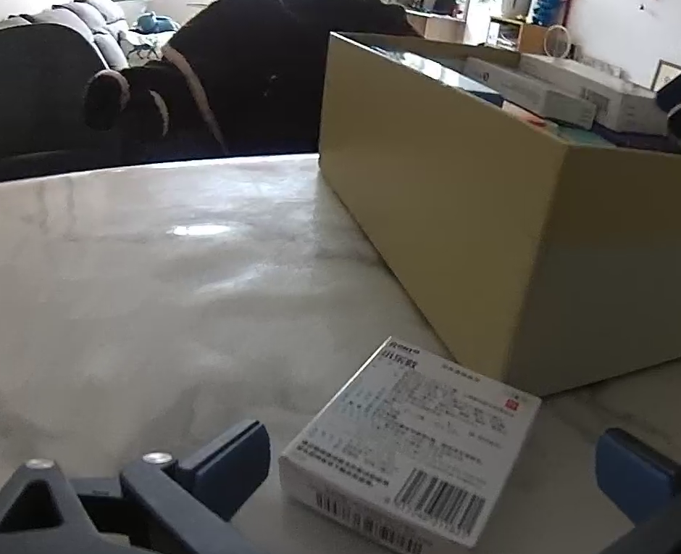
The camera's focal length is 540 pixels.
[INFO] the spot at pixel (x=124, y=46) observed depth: 2578 millimetres
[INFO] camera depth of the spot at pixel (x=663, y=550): 59 millimetres
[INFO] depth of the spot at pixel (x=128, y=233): 324 millimetres
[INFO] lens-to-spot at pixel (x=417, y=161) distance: 257 millimetres
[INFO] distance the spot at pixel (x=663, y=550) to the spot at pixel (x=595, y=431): 160 millimetres
